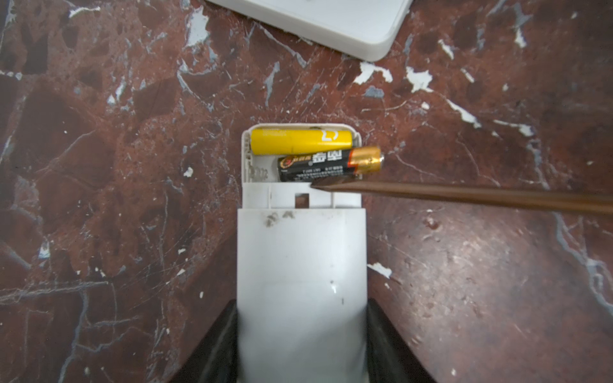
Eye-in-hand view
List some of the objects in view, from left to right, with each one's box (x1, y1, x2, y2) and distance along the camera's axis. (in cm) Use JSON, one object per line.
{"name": "white plastic box", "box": [209, 0, 412, 61], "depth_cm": 8.7}
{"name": "white plastic box", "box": [237, 124, 367, 383], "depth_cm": 8.3}
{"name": "yellow battery", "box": [251, 129, 352, 155], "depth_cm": 9.4}
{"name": "black battery", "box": [278, 149, 355, 182], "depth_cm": 9.0}

